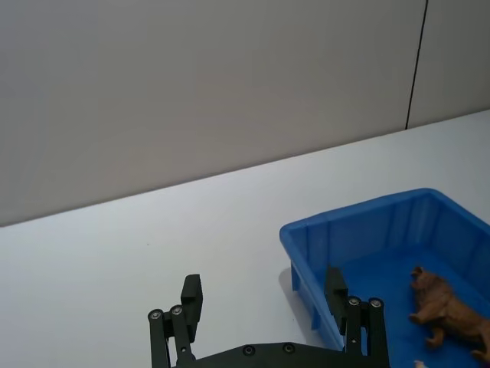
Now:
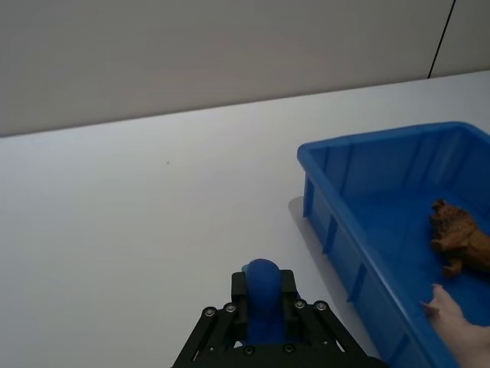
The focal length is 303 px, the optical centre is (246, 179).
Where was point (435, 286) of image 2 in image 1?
[417, 362]
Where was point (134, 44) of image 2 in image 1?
[129, 128]
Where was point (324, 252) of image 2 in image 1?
[313, 328]
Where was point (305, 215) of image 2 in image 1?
[294, 289]
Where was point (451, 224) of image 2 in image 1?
[428, 293]
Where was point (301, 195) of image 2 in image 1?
[289, 267]
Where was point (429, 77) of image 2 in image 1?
[406, 127]
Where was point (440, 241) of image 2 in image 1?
[418, 314]
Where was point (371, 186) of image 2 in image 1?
[354, 255]
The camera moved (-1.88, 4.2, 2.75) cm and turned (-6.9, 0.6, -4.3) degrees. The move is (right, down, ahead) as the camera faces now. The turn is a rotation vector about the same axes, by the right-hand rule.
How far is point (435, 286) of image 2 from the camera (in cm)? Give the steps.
Same point in image 1: (417, 362)
Lens distortion: small
With the camera's turn undone = (417, 362) rotated by (6.9, -0.6, 4.3) degrees = (390, 326)
Parallax in x = 390 - 435 = -45 px
Pixels from centre = 390 - 246 = 144 px
Depth = (focal length × move right - pixels from centre × move ahead) / parallax = (303 × (-1.88) - 144 × 2.75) / (-45) = (-569.64 - 396) / (-45) = -965.64 / (-45) = 21.5 cm
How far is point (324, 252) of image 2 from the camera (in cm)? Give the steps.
Same point in image 1: (313, 328)
Lens distortion: small
With the camera's turn undone = (313, 328) rotated by (6.9, -0.6, 4.3) degrees = (297, 289)
Parallax in y = 289 - 252 = 37 px
Pixels from centre = 289 - 179 = 110 px
Depth = (focal length × move down - pixels from centre × move ahead) / parallax = (303 × 4.2 - 110 × 2.75) / 37 = (1272.6 - 302.5) / 37 = 970.1 / 37 = 26.2 cm
